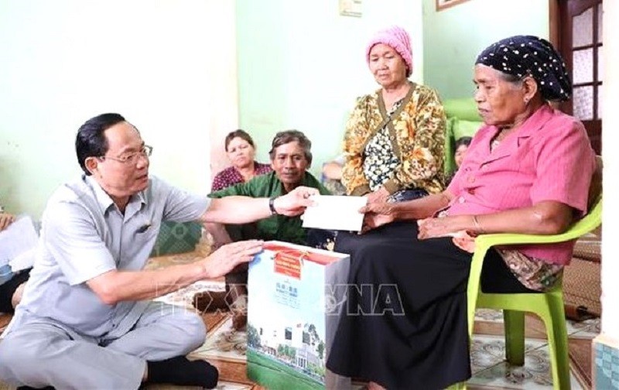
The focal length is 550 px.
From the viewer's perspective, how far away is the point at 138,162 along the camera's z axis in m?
1.65

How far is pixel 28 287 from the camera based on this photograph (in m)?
1.72

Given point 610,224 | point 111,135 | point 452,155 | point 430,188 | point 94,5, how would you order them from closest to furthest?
point 610,224 → point 111,135 → point 430,188 → point 94,5 → point 452,155

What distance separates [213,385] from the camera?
1.77 m

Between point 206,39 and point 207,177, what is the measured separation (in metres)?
0.93

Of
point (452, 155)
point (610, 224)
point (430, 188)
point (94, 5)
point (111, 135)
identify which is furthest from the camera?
point (452, 155)

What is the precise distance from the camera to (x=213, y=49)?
3635 millimetres

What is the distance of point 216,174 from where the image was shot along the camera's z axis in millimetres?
3697

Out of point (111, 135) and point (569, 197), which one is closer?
point (569, 197)

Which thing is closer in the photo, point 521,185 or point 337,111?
point 521,185

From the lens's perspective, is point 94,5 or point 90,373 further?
point 94,5

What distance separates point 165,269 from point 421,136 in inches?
40.9

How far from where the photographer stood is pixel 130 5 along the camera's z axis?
367 centimetres

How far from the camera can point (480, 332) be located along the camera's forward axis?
2242 millimetres

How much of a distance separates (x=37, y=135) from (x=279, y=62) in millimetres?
1685

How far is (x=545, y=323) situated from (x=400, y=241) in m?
0.45

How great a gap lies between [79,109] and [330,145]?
174cm

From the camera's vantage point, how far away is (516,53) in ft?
4.96

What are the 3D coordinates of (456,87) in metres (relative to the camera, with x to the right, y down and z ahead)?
(1.50, -1.09, 5.57)

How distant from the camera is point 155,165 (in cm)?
390

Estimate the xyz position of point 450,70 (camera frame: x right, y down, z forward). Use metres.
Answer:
(1.45, -1.28, 5.63)

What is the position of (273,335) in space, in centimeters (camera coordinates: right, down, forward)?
(-11, 43, 169)

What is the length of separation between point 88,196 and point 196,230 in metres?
2.24
